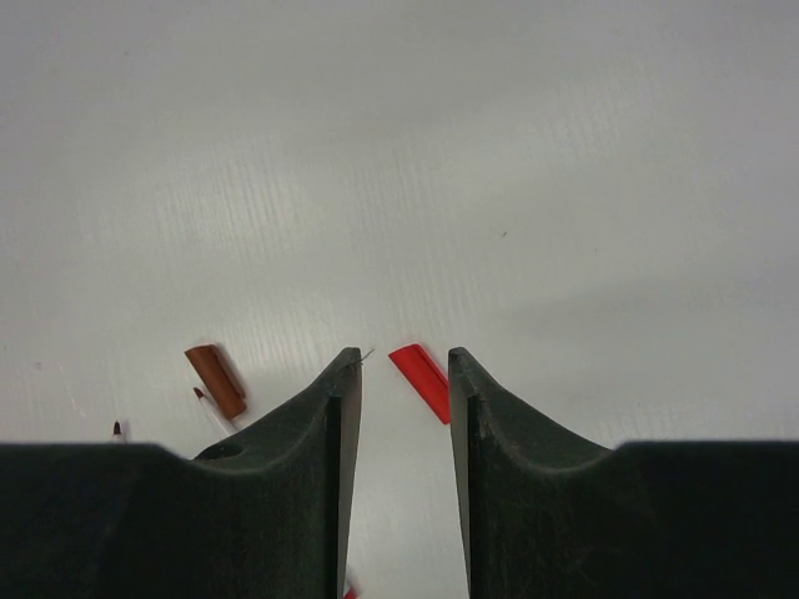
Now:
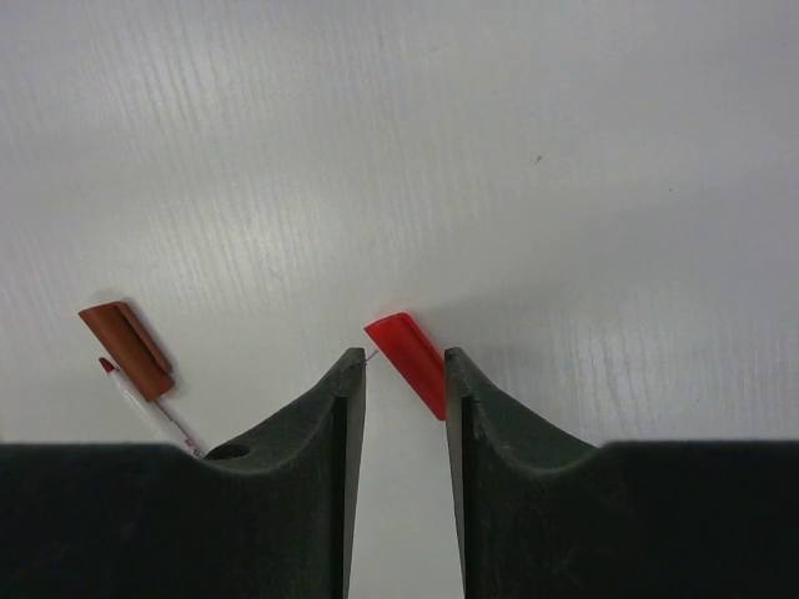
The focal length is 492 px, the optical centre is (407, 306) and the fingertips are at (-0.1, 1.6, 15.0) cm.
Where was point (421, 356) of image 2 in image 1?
[429, 375]
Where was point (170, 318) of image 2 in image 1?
[247, 357]
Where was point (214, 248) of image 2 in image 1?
[282, 305]
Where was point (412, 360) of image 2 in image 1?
[423, 378]
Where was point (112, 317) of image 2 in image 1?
[207, 355]
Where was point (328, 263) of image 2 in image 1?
[362, 311]
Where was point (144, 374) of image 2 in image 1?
[227, 397]
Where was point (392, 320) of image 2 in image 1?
[408, 349]
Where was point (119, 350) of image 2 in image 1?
[210, 379]
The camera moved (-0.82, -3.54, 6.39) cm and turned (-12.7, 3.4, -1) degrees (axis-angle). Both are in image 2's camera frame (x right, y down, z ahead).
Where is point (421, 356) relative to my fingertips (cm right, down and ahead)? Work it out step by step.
Match in image 1: (429, 375)
Lens distortion: small
Corrected for the turn = (429, 375) rotated by (12.7, -3.4, 1) degrees = (399, 265)
Shift in y = 265 - 356 = -91 px
Pixels from centre = 265 - 306 = -41 px
Depth = (focal length × move down - pixels from centre × move ahead) / shift = (492 × (-3.54) - (-41) × 6.39) / (-91) = (-1741.68 - (-261.99)) / (-91) = -1479.69 / (-91) = 16.3 cm
Right of the camera = (x - centre x) × depth / focal length = (421 - 407) × 16.3 / 492 = 0.5 cm
Down from the camera = (y - centre y) × depth / focal length = (356 - 306) × 16.3 / 492 = 1.7 cm
From the fingertips = (right, down, depth) - fingertips = (0.5, 1.7, 16.3) - (-0.1, 1.6, 15.0) = (0.6, 0.1, 1.3) cm
Between the fingers? maybe
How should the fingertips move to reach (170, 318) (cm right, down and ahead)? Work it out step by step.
Match in image 1: (247, 357)
Lens distortion: small
Corrected for the turn = (247, 357) rotated by (12.7, -3.4, 1) degrees = (214, 244)
Shift in y = 244 - 318 = -74 px
Pixels from centre = 244 - 306 = -62 px
Depth = (focal length × move down - pixels from centre × move ahead) / shift = (492 × (-3.54) - (-62) × 6.39) / (-74) = (-1741.68 - (-396.18)) / (-74) = -1345.5 / (-74) = 18.2 cm
Right of the camera = (x - centre x) × depth / focal length = (170 - 407) × 18.2 / 492 = -8.8 cm
Down from the camera = (y - centre y) × depth / focal length = (318 - 306) × 18.2 / 492 = 0.4 cm
From the fingertips = (right, down, depth) - fingertips = (-8.8, 0.4, 18.2) - (-0.1, 1.6, 15.0) = (-8.7, -1.2, 3.2) cm
Between the fingers? no
